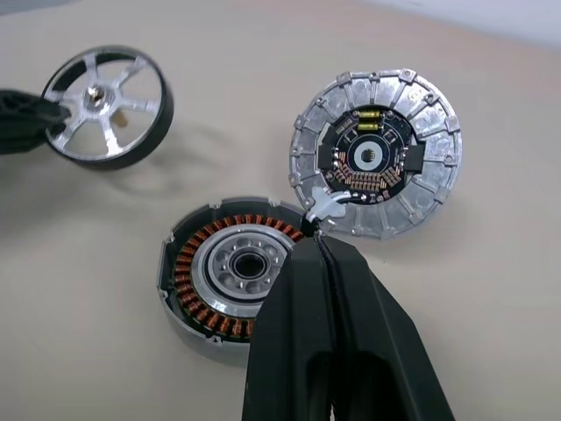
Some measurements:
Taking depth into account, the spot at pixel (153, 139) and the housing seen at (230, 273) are 10 centimetres apart.
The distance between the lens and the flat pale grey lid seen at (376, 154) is 19 centimetres.
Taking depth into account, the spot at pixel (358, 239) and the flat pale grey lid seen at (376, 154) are 6 centimetres apart.
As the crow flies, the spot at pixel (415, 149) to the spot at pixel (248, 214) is 10 centimetres.
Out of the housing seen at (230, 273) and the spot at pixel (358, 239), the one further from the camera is the spot at pixel (358, 239).
